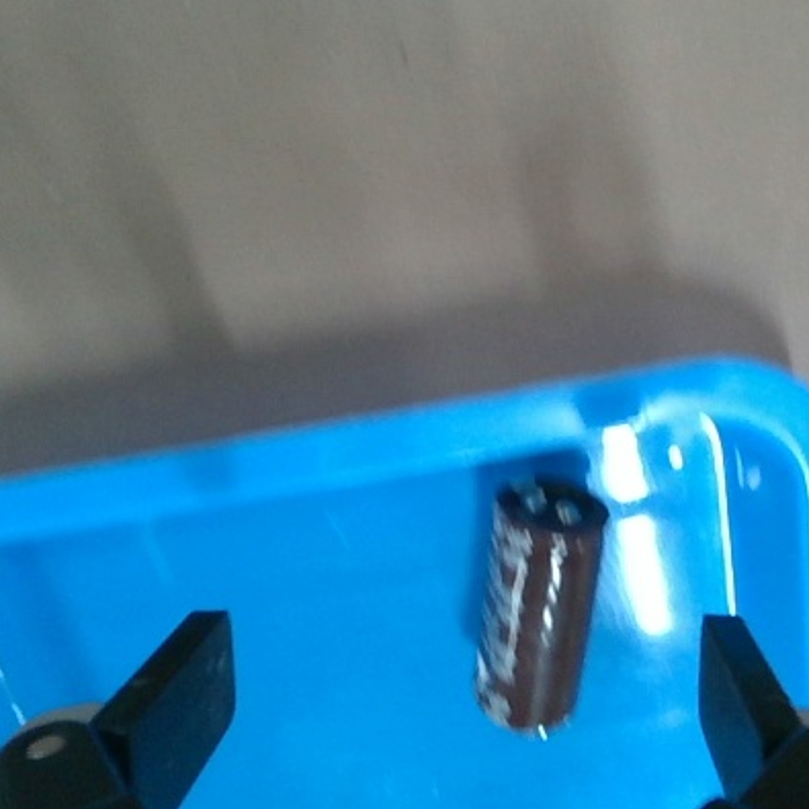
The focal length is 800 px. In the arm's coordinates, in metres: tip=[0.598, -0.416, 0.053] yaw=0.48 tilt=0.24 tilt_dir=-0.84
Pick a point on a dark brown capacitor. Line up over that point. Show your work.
Dark brown capacitor: pixel (547, 523)
Going straight down, the gripper lands at: (465, 518)
Error right in the picture ≈ 0.021 m
Error up in the picture ≈ 0.012 m
Picture right, in the arm's axes = (cos(yaw), sin(yaw)) = (cos(0.48), sin(0.48)) = (0.887, 0.462)
Picture up, in the arm's axes = (-sin(yaw), cos(yaw)) = (-0.462, 0.887)
Move = error right * picture right + error up * picture up = 0.021 * (0.887, 0.462) + 0.012 * (-0.462, 0.887) = (0.013, 0.020) m
Target = tip + move = (0.598, -0.416) + (0.013, 0.020) = (0.611, -0.396) m
Distance to move = sqrt(0.013^2 + 0.020^2) = 0.024 m
Lined up to begin with (within 0.02 m)? 0.024 >= 0.02, so no
